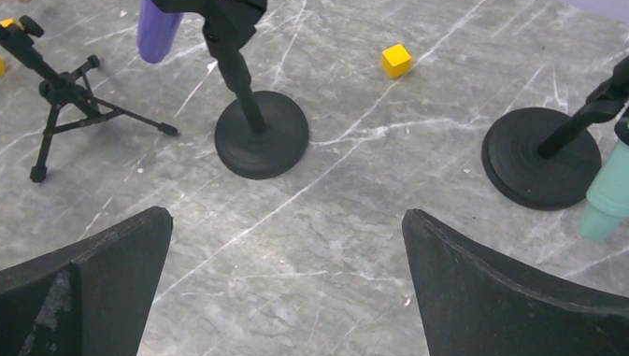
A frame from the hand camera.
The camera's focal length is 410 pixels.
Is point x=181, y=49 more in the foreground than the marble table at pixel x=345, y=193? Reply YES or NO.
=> NO
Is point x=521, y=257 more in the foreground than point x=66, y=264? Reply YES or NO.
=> NO
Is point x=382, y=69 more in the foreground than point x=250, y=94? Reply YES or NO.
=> NO
